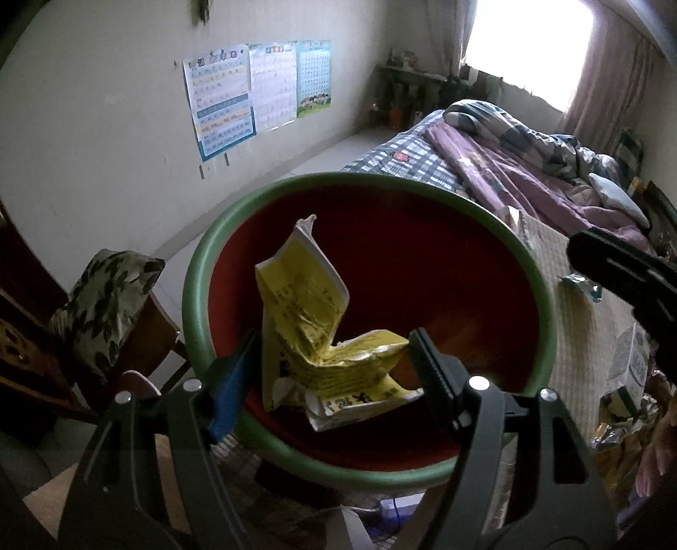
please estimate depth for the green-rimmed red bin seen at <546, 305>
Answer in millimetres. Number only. 136
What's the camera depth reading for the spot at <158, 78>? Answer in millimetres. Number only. 696
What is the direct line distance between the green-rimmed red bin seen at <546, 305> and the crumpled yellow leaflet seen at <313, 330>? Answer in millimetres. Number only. 157
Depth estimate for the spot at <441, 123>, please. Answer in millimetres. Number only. 1335
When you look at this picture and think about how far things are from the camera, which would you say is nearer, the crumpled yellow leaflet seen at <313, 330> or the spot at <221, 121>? crumpled yellow leaflet seen at <313, 330>
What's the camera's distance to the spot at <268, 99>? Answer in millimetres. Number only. 1313
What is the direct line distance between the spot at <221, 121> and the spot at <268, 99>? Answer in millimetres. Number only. 359
